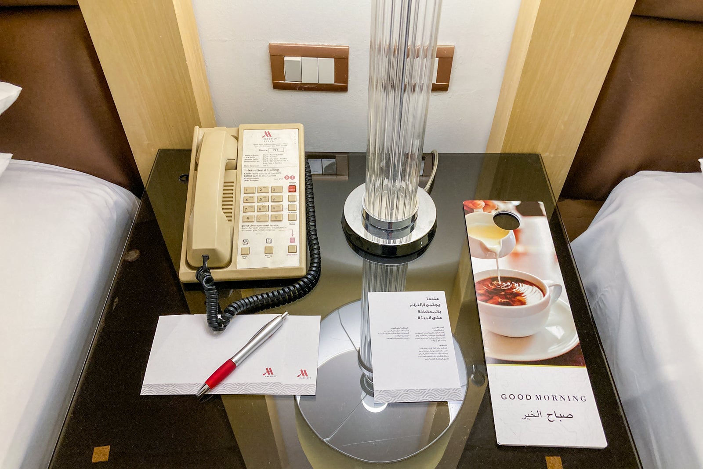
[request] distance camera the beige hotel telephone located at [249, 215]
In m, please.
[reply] About 0.672 m.
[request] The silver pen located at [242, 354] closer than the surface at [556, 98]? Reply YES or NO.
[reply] YES
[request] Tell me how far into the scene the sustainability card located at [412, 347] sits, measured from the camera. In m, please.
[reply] Approximately 0.620 m.
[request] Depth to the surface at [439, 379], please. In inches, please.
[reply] I'd say 23.4 in.
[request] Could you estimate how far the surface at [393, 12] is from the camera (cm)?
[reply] It's roughly 54.9 cm from the lens.
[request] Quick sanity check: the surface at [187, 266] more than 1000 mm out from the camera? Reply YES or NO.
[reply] NO
